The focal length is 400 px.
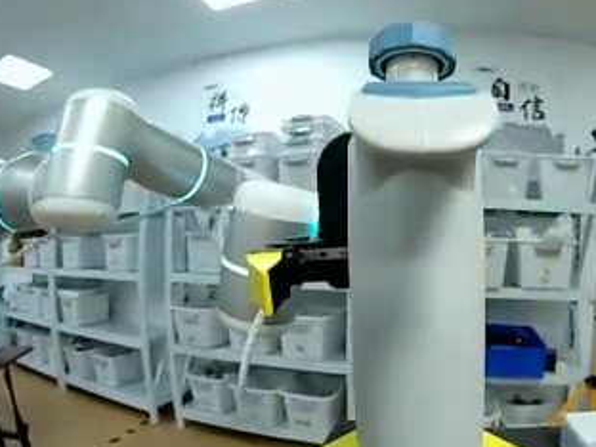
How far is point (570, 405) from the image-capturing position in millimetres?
1391

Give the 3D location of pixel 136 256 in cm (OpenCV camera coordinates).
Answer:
(-108.0, 17.6, 251.3)

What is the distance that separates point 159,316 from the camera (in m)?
2.726

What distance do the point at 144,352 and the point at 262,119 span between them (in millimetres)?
1723

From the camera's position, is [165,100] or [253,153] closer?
[253,153]

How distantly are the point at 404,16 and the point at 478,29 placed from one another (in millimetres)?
505

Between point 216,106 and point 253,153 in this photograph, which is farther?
point 216,106

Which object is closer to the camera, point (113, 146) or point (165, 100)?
point (113, 146)

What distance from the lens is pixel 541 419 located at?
1633 mm

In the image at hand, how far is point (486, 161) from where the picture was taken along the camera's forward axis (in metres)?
1.748

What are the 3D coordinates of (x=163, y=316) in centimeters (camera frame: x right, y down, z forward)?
(-99.4, 60.7, 273.8)

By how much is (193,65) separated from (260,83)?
2.357ft

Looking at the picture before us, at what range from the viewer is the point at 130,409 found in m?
2.535

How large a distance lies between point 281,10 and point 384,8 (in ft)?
2.161

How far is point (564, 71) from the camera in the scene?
2.069 meters

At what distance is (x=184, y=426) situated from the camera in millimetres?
2299

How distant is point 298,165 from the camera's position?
2093 millimetres

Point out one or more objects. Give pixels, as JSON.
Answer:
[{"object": "pipette", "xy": [415, 394]}]
